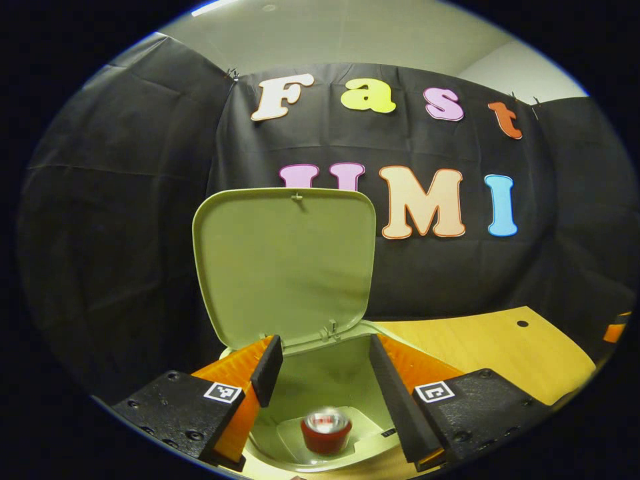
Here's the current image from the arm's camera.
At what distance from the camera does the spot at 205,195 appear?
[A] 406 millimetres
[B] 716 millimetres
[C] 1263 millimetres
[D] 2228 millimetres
B
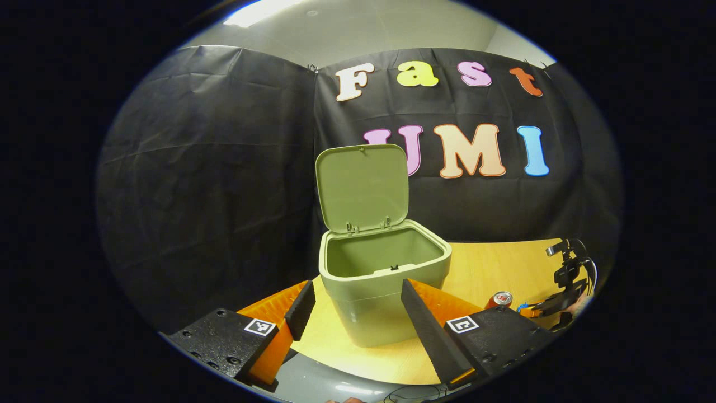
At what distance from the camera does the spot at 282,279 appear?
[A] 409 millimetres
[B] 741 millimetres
B
